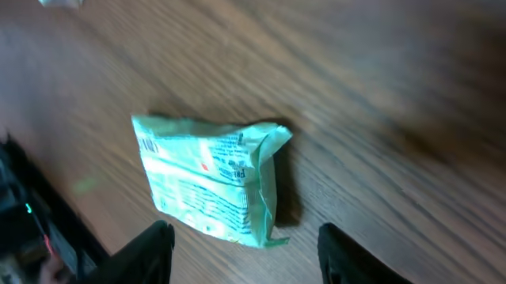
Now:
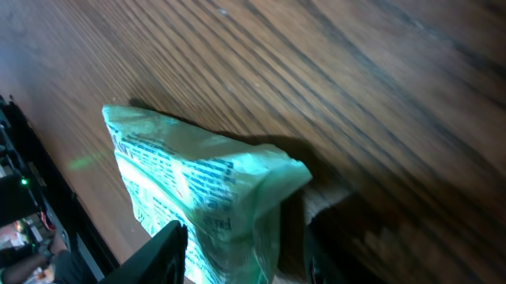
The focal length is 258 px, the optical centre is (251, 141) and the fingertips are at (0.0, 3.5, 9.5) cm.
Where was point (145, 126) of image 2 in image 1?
[170, 126]
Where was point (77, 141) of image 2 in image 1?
[89, 161]
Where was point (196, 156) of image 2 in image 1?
[216, 134]
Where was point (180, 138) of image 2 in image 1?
[200, 128]
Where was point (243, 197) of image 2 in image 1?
[251, 153]
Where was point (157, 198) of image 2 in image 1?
[183, 179]
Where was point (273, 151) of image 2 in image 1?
[267, 122]
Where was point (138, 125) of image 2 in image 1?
[164, 126]
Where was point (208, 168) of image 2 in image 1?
[227, 139]
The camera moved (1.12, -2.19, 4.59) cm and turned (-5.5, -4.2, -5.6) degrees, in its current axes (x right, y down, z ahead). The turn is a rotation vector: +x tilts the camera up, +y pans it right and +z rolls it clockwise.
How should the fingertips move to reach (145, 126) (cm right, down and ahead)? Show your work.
In image 1: (170, 126)
Lens distortion: small
Corrected for the turn = (170, 126) rotated by (5.5, 4.2, 5.6) degrees = (193, 95)
Parallax in x = 193 - 145 = 48 px
Pixels from centre = 193 - 251 = -58 px
Depth = (focal length * move right - pixels from centre * move ahead) / parallax = (258 * 1.12 - (-58) * 4.59) / 48 = (288.96 - (-266.22)) / 48 = 555.18 / 48 = 11.6 cm
Right of the camera = (x - centre x) * depth / focal length = (145 - 251) * 11.6 / 258 = -4.8 cm
Down from the camera = (y - centre y) * depth / focal length = (126 - 141) * 11.6 / 258 = -0.7 cm
Offset = (right, down, depth) - fingertips = (-4.8, -0.7, 11.6) - (0.0, 3.5, 9.5) = (-4.8, -4.2, 2.1) cm
Is that point where the fingertips would close? no
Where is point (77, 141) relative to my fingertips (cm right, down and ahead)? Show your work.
In image 1: (89, 161)
Lens distortion: small
Corrected for the turn = (89, 161) rotated by (5.5, 4.2, 5.6) degrees = (114, 122)
Parallax in x = 114 - 77 = 37 px
Pixels from centre = 114 - 251 = -137 px
Depth = (focal length * move right - pixels from centre * move ahead) / parallax = (258 * 1.12 - (-137) * 4.59) / 37 = (288.96 - (-628.83)) / 37 = 917.79 / 37 = 24.8 cm
Right of the camera = (x - centre x) * depth / focal length = (77 - 251) * 24.8 / 258 = -16.7 cm
Down from the camera = (y - centre y) * depth / focal length = (141 - 141) * 24.8 / 258 = 0.0 cm
Offset = (right, down, depth) - fingertips = (-16.7, 0.0, 24.8) - (0.0, 3.5, 9.5) = (-16.7, -3.5, 15.3) cm
Is that point where the fingertips would close? no
